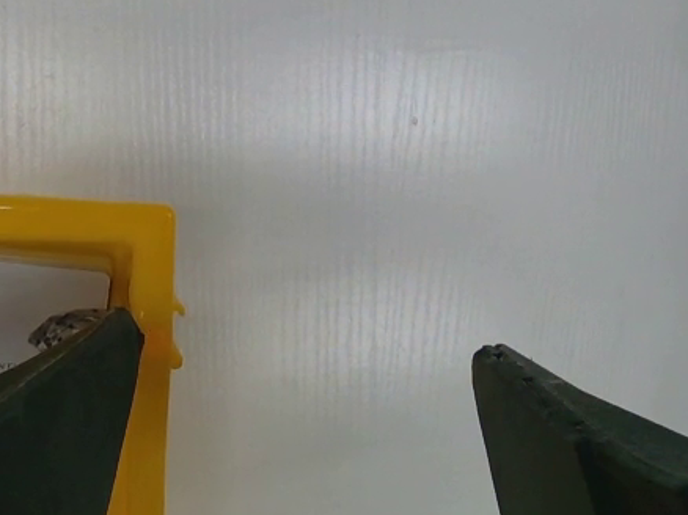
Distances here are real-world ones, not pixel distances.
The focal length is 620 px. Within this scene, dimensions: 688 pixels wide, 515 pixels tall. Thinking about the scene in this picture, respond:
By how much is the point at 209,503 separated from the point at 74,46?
0.182 metres

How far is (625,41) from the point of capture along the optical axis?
294mm

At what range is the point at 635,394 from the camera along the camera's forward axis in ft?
1.087

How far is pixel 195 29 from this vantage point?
0.727 feet

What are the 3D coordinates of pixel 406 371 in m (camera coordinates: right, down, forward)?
(0.028, 0.051, 0.276)

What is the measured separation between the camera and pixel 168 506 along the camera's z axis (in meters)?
0.243

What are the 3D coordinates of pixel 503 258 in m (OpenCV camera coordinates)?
(0.074, 0.001, 0.286)

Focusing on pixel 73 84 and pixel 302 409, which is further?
pixel 302 409

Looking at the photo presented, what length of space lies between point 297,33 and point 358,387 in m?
0.147

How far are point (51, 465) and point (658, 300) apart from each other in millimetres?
313

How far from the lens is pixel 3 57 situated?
200mm

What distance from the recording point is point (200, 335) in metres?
0.238

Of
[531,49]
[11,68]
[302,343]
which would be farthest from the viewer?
[531,49]

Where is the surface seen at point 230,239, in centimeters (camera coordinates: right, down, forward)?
(-4.4, -0.7, 23.7)

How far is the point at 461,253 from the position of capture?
10.92 inches

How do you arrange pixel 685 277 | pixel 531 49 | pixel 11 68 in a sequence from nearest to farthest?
pixel 11 68 → pixel 531 49 → pixel 685 277

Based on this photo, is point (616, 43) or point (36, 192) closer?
point (36, 192)

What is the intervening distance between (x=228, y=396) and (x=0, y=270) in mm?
99

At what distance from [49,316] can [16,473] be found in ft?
0.371

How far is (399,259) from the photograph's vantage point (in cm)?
26.6

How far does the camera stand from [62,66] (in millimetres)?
207

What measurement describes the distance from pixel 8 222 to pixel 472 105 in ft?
0.634

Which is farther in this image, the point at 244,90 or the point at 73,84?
the point at 244,90
